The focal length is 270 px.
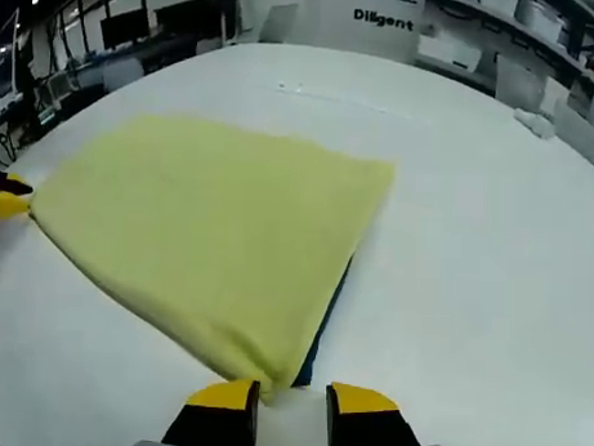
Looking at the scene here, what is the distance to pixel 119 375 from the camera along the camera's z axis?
113mm

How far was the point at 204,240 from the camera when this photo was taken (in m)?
0.182

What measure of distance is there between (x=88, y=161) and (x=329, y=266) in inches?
12.60

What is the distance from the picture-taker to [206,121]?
32.0 cm

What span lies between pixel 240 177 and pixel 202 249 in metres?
0.081

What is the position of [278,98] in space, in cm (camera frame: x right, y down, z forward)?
(-2.6, -19.5, 39.3)

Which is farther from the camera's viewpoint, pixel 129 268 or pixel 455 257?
pixel 455 257

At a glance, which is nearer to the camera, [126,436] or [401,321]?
[126,436]

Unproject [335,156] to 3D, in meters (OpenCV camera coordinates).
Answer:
(0.038, -0.065, 0.258)

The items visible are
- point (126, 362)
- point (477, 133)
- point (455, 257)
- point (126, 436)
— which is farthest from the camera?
point (477, 133)

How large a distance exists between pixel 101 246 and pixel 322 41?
2.718 m

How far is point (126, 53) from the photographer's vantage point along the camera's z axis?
61.14 inches

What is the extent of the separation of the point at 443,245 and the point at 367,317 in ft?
0.312

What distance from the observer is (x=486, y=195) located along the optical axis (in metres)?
0.252

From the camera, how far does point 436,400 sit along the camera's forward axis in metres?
0.113

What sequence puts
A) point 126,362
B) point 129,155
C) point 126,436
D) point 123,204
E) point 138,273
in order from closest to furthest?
point 126,436 → point 126,362 → point 138,273 → point 123,204 → point 129,155

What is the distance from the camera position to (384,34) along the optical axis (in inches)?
76.13

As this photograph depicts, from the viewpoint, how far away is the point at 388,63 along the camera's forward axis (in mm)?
725

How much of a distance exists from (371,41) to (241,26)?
3.825 ft

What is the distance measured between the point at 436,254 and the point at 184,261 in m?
0.181

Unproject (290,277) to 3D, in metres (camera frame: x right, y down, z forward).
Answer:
(-0.004, 0.033, 0.160)

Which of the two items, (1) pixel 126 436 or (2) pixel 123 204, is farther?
(2) pixel 123 204

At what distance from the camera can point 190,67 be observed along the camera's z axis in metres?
0.619
